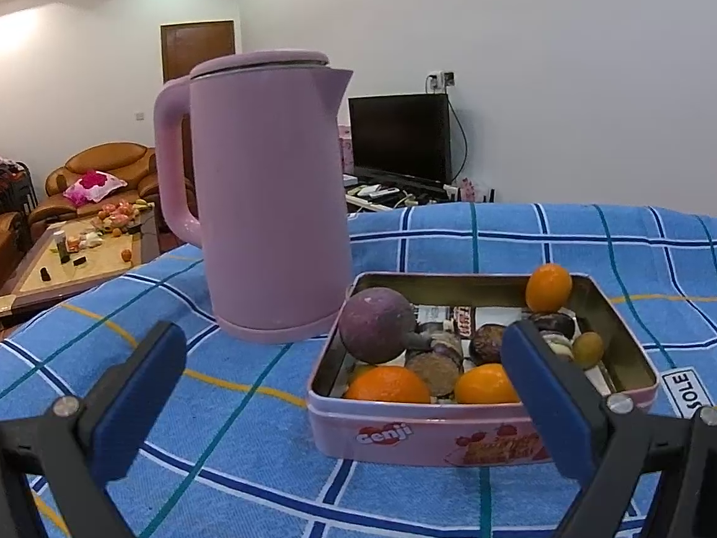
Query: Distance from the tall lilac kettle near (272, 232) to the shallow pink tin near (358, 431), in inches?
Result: It's about 6 inches.
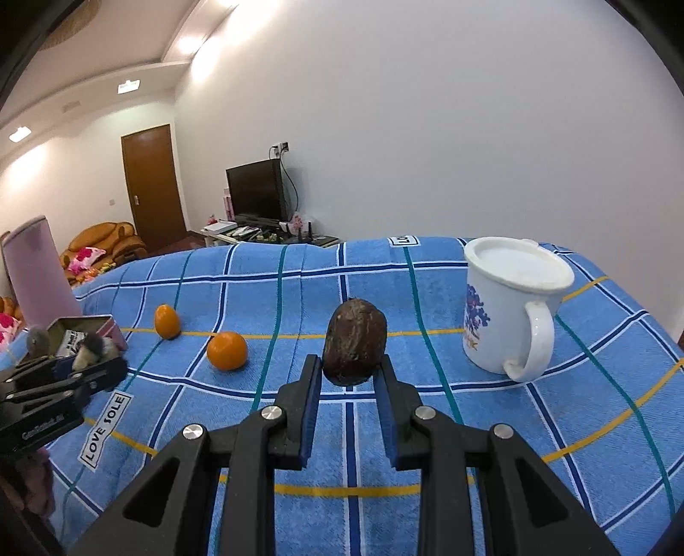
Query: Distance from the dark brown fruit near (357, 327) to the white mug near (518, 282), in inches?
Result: It's about 5 inches.
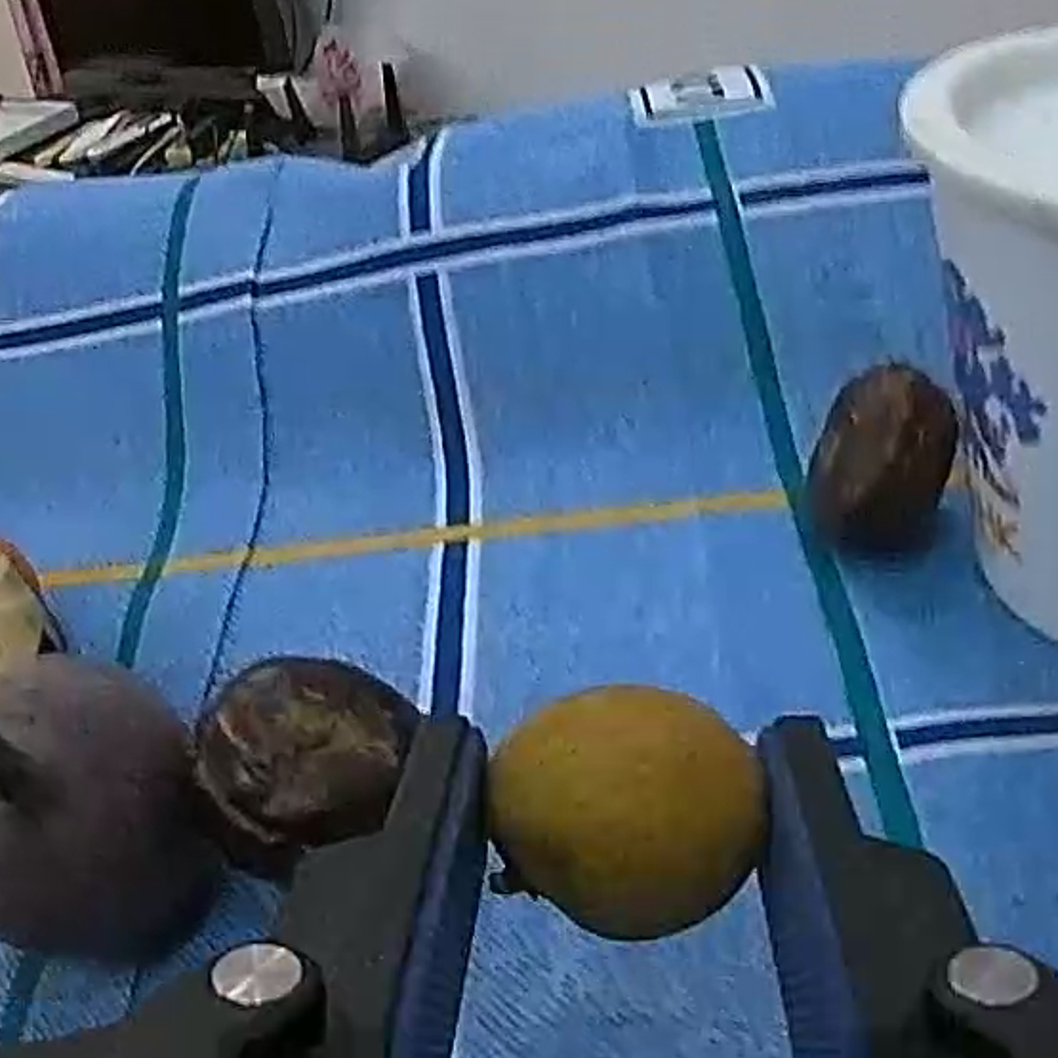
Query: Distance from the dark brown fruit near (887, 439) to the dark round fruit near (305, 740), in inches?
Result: It's about 5 inches.
